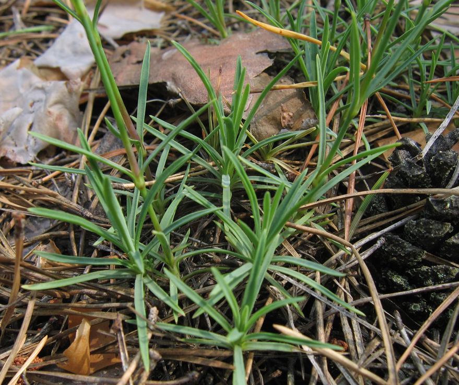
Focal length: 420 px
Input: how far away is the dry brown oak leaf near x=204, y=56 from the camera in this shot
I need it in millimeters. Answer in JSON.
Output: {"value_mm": 153}
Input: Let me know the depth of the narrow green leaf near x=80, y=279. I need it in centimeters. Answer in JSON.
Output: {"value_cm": 10.1}
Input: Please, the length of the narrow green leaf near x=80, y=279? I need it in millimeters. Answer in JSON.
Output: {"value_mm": 26}
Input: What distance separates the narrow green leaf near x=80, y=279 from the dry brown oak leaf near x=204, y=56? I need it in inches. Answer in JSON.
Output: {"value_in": 3.6}
